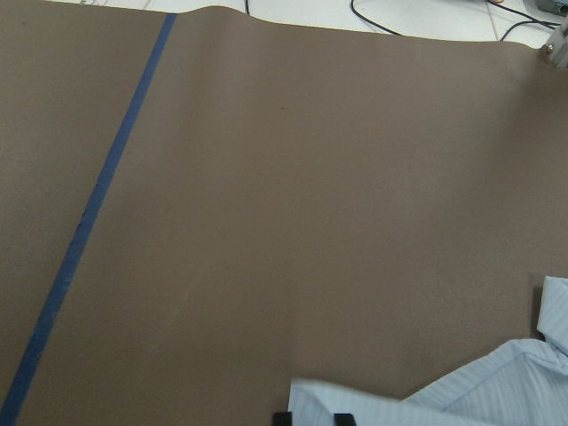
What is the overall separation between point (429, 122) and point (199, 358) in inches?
10.21

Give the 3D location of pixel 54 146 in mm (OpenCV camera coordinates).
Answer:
(-175, -52, 313)

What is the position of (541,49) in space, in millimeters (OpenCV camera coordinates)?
(248, -160, 396)

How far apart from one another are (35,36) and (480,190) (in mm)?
412

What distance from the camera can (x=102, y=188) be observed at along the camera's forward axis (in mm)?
295

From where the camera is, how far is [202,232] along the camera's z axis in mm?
281

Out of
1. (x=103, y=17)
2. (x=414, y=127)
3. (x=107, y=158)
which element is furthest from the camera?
(x=103, y=17)

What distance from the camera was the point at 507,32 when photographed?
1.971 feet

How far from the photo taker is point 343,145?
12.97 inches

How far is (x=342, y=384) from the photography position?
0.766 feet

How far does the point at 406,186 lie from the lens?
31.1 cm

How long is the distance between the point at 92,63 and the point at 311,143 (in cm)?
20.9

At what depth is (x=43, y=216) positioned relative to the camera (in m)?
0.281

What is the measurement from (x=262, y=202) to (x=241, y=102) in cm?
10.2

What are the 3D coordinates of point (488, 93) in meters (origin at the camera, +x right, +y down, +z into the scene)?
(0.183, -0.109, 0.370)

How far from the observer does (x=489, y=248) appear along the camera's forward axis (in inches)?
11.27

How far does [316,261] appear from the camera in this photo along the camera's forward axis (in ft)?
0.898

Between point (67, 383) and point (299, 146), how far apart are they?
0.221m

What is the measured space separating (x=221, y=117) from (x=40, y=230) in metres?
0.156

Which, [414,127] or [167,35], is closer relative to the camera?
[414,127]

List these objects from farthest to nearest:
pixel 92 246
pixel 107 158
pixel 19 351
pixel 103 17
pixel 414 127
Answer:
pixel 103 17, pixel 414 127, pixel 107 158, pixel 92 246, pixel 19 351

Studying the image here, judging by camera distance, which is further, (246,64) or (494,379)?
(246,64)

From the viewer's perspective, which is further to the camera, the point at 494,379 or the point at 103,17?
the point at 103,17
